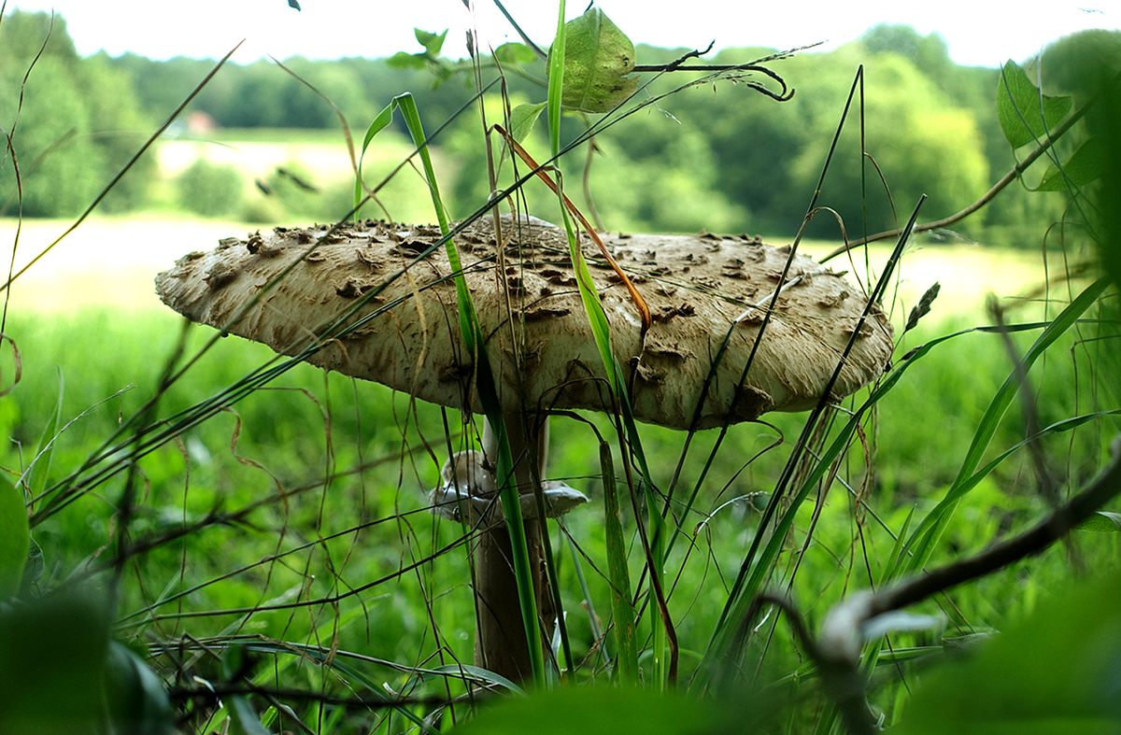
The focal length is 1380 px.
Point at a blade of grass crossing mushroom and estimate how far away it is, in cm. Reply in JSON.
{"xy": [482, 383], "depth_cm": 32.6}
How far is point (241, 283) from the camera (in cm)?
36.2
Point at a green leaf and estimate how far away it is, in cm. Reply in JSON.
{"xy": [617, 573], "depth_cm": 34.2}
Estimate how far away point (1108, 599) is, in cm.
18.1
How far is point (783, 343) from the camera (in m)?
0.360
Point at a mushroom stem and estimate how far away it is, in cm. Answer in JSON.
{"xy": [499, 562], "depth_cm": 43.9}
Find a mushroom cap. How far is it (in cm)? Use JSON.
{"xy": [543, 318], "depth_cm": 34.5}
